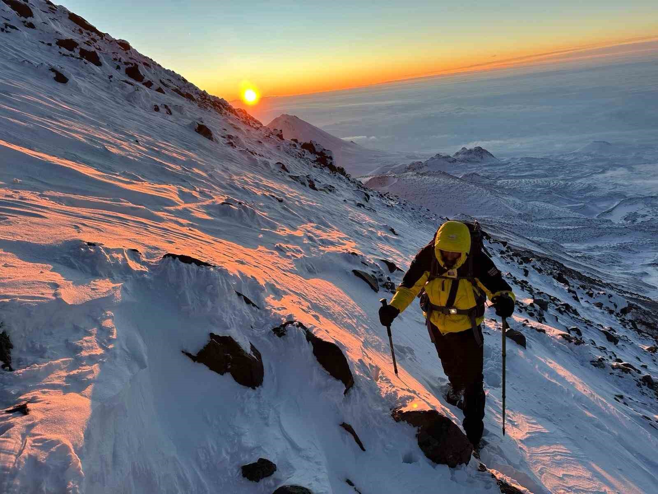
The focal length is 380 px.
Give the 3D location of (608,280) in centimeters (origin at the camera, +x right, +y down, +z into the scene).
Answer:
(2284, 278, 3070)

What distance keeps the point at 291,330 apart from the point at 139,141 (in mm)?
11917

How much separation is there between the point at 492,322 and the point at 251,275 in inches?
238

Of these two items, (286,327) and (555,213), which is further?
(555,213)

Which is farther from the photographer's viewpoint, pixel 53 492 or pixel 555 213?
pixel 555 213

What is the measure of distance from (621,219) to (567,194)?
618 inches

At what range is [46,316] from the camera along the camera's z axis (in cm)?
353

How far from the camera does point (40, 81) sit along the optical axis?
1463 cm

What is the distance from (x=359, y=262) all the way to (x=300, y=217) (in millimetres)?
4194

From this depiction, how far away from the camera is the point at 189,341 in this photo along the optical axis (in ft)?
13.2

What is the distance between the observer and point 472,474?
12.8ft

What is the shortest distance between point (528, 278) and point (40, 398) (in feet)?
63.1

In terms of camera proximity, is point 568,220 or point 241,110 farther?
point 568,220

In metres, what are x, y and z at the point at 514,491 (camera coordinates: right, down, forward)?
(1.92, 2.53, 3.89)

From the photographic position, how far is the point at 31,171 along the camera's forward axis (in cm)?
738

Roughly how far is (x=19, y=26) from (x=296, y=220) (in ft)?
67.2

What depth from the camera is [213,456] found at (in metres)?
3.24

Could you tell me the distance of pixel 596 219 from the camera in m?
55.6

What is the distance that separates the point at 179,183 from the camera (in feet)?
37.5

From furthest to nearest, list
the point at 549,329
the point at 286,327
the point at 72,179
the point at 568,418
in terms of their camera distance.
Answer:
the point at 549,329, the point at 72,179, the point at 568,418, the point at 286,327

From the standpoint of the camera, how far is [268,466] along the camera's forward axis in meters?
3.23

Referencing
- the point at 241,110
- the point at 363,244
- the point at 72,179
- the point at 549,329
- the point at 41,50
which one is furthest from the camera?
the point at 241,110

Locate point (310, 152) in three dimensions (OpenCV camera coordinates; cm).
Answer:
(-154, -794, 3156)
